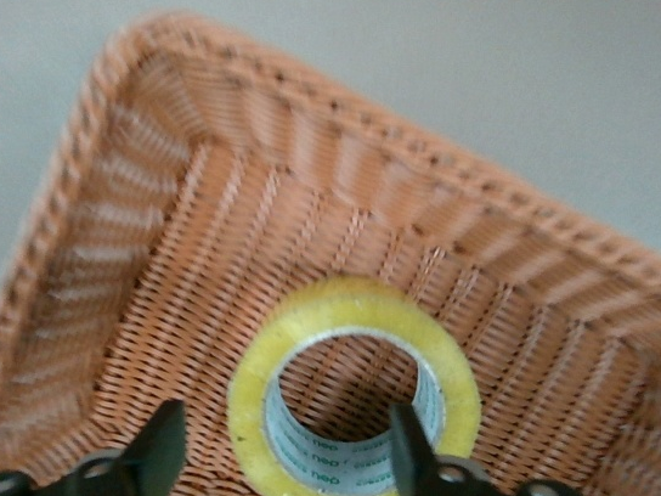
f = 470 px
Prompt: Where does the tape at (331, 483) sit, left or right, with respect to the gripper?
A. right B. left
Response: A

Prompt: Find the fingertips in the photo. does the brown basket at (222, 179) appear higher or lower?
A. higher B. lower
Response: A

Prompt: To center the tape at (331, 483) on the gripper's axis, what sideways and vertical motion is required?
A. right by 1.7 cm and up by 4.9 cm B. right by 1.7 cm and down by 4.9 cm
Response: B

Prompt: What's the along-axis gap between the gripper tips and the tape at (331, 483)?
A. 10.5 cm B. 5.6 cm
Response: B

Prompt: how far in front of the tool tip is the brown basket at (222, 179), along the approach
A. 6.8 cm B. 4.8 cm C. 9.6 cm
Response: C

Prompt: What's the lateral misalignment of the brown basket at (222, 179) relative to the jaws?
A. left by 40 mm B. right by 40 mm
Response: A

